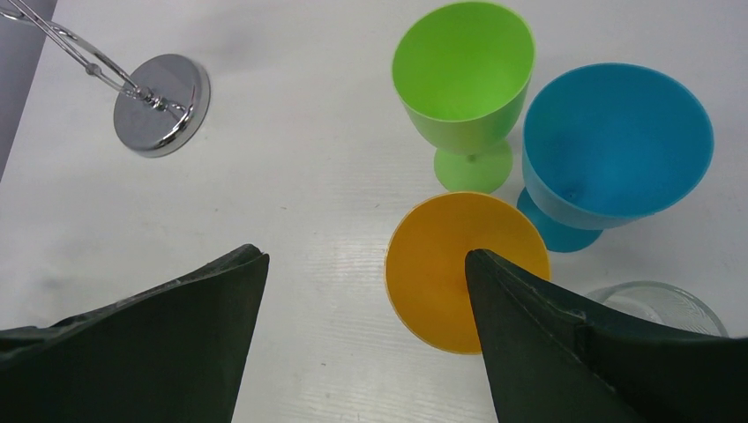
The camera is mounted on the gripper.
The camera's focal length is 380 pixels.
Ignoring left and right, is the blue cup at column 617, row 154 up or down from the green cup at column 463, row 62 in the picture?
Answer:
Down
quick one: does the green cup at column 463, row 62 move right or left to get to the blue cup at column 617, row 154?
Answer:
Right
